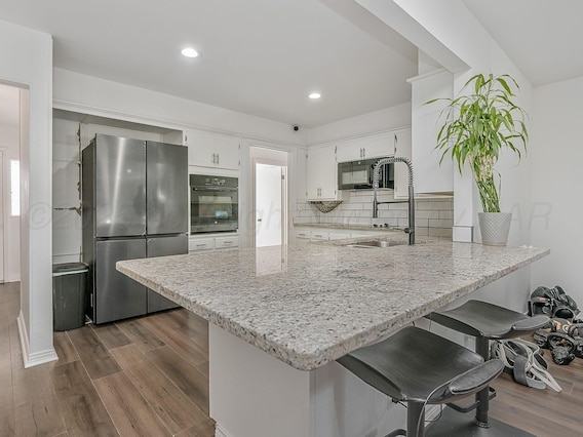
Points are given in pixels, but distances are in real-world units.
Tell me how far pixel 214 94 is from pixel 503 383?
374cm

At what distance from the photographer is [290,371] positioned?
3.43ft

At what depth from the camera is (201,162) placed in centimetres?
398

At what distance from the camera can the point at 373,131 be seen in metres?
4.41

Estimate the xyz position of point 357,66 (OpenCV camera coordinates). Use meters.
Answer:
(0.61, -1.41, 2.98)

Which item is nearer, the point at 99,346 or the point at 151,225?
the point at 99,346

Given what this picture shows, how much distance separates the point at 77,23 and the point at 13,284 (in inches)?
172

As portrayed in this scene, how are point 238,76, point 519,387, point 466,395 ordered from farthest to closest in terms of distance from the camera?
point 238,76 → point 519,387 → point 466,395

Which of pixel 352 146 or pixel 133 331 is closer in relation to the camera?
pixel 133 331

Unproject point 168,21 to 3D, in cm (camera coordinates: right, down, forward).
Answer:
(-86, -138, 224)

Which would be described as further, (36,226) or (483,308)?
(36,226)

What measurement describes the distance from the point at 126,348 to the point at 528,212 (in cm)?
409

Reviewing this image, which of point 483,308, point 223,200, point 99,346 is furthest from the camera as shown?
point 223,200

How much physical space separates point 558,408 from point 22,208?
4143mm

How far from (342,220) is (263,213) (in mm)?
1602

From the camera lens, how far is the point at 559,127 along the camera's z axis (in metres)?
3.31

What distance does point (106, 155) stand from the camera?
10.1 ft

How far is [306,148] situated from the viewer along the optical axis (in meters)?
5.30

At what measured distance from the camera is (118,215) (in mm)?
3150

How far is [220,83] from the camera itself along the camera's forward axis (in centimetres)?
335

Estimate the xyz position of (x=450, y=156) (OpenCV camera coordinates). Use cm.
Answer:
(114, -45, 232)

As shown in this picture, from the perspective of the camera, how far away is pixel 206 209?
3960 millimetres

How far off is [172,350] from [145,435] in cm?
99
